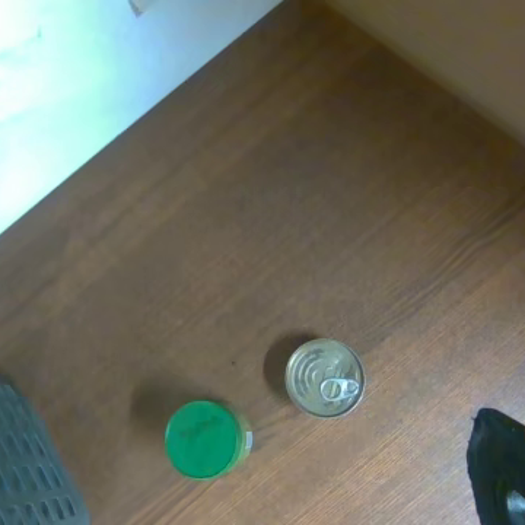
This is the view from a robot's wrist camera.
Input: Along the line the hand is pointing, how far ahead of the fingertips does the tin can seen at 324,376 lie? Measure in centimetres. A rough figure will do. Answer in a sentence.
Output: The forward offset of the tin can seen at 324,376 from the gripper's fingertips along the gripper's axis is 30 cm.
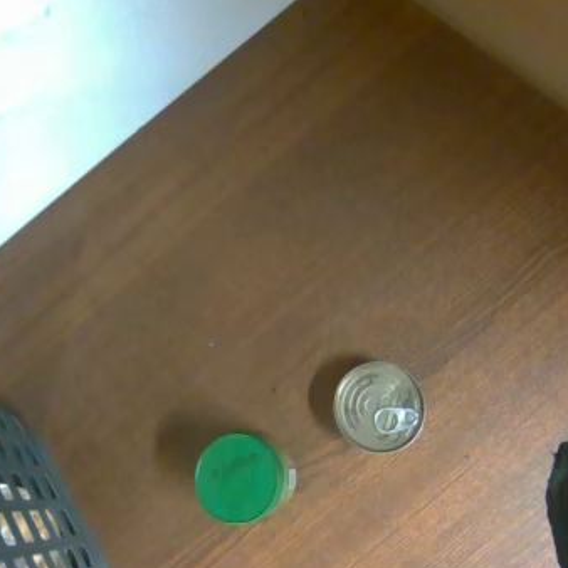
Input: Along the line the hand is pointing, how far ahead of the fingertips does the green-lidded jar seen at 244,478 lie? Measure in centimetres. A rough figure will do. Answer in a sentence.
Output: The forward offset of the green-lidded jar seen at 244,478 from the gripper's fingertips along the gripper's axis is 24 cm.
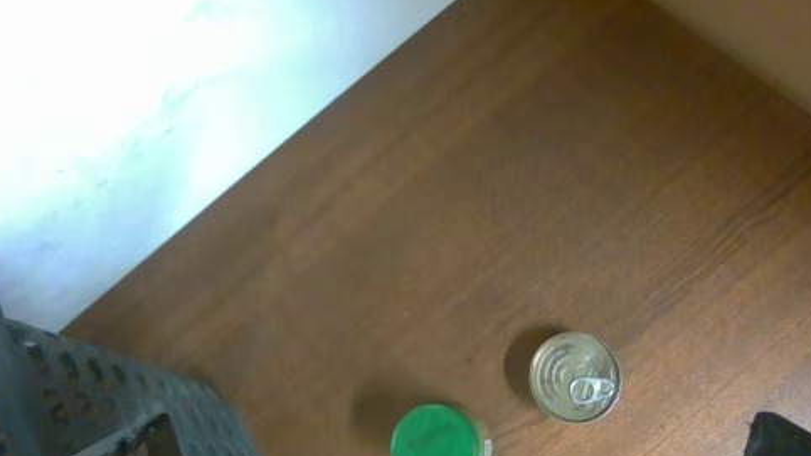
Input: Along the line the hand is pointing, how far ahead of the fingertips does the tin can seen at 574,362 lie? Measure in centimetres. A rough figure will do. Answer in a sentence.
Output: The forward offset of the tin can seen at 574,362 from the gripper's fingertips along the gripper's axis is 31 cm.
